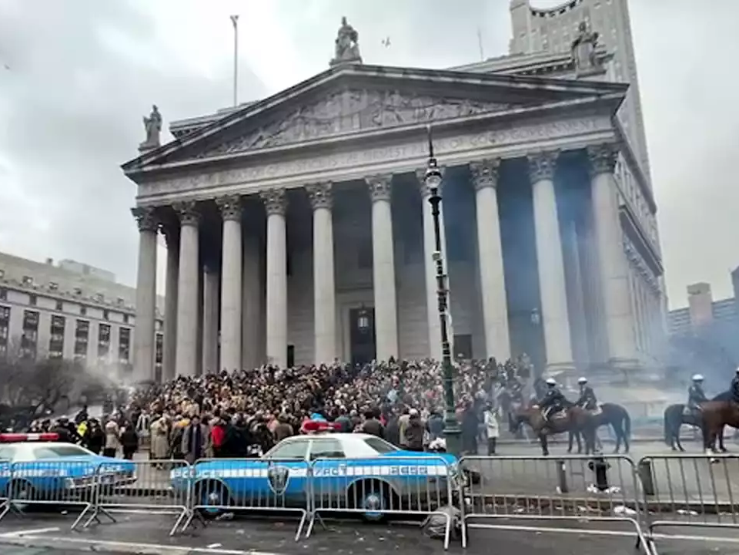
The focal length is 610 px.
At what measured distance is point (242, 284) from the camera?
33.4 meters

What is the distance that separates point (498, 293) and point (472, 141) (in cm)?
703

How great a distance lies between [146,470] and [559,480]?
923cm

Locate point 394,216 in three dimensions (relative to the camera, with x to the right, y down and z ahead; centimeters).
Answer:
(141, -336, 3376)

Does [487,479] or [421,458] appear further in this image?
[487,479]

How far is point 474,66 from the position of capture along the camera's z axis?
38.2 metres

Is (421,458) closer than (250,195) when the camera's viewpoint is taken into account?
Yes

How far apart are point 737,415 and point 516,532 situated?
677cm

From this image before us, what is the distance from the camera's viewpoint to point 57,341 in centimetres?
7384

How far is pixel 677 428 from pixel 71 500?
1250cm

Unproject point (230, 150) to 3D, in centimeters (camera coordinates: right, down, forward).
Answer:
(-696, -638, 3117)

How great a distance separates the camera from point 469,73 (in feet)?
89.6

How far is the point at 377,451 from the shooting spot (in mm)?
9363

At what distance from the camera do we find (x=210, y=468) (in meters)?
9.82

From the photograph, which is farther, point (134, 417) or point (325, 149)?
point (325, 149)

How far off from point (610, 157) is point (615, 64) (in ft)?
198

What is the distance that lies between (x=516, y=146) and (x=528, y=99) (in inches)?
87.1

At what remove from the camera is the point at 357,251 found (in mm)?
34991

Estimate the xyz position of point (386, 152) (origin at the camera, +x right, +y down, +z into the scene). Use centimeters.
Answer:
(83, -585, 2847)

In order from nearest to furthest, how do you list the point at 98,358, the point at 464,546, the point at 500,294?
the point at 464,546, the point at 500,294, the point at 98,358

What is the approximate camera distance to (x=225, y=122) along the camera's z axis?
102ft

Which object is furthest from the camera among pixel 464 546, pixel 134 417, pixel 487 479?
pixel 134 417

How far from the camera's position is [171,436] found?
16.3 m
